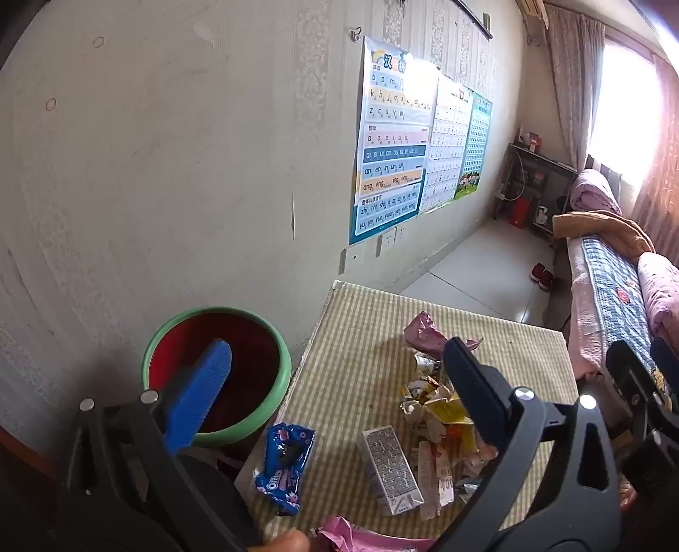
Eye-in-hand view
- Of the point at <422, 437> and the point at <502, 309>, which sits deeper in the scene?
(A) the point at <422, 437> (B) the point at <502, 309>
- B
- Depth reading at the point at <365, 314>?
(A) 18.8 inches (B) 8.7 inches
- A
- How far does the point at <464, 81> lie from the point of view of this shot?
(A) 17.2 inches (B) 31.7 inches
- B
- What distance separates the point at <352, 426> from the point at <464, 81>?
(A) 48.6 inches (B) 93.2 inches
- A
